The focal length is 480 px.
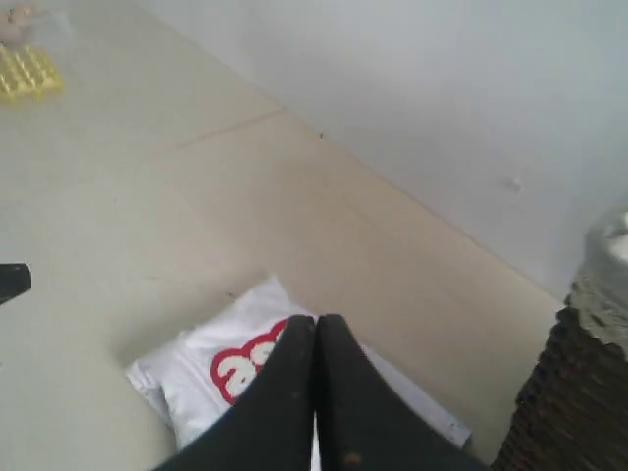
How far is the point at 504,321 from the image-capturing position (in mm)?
636

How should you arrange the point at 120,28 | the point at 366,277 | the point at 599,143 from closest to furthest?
the point at 599,143
the point at 366,277
the point at 120,28

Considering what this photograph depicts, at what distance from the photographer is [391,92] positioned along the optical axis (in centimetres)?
74.0

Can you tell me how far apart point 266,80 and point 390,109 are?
0.342 metres

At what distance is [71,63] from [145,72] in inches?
6.90

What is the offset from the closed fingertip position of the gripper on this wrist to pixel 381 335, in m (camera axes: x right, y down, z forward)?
(0.086, 0.118, 0.488)

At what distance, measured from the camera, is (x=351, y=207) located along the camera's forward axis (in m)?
0.789

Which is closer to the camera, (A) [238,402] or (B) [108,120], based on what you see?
(A) [238,402]

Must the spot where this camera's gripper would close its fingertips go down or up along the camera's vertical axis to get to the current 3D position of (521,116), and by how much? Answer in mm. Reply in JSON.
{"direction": "up", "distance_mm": 154}

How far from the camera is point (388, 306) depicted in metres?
0.643

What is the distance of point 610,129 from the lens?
523 millimetres

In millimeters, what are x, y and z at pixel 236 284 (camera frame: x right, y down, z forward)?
(-102, 95, 659)

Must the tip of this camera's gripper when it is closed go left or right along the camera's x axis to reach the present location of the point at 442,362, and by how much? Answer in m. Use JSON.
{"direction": "right", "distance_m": 0.155}

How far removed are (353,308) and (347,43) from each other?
41.6cm

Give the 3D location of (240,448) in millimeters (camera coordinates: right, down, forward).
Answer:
(-9, 31, 65)

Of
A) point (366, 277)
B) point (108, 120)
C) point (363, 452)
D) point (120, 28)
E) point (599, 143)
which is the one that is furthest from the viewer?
point (120, 28)

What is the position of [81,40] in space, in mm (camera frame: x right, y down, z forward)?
(-565, -428, 1203)

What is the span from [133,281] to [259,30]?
0.547 metres

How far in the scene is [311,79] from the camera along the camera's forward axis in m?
0.879

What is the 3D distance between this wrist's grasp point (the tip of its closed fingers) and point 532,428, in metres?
0.268

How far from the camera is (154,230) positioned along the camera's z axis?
0.729m

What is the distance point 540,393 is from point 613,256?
0.420 feet

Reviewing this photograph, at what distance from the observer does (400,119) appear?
74.8 cm

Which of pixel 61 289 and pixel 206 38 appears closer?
pixel 61 289

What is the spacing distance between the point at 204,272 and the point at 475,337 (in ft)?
1.207

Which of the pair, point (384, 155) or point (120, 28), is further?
point (120, 28)

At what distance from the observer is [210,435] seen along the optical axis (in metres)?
0.070
